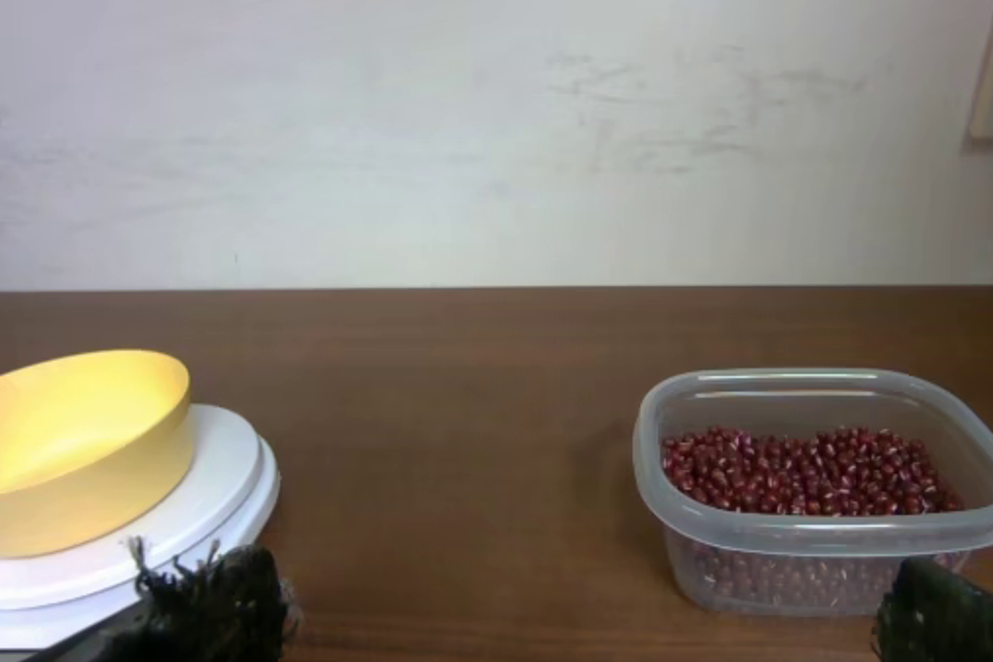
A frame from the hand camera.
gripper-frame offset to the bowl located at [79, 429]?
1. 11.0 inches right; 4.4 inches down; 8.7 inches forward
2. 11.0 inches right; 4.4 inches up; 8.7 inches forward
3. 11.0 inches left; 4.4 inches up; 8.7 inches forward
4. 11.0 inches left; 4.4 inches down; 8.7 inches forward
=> 4
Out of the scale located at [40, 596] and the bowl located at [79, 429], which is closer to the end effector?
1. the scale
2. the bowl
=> 1
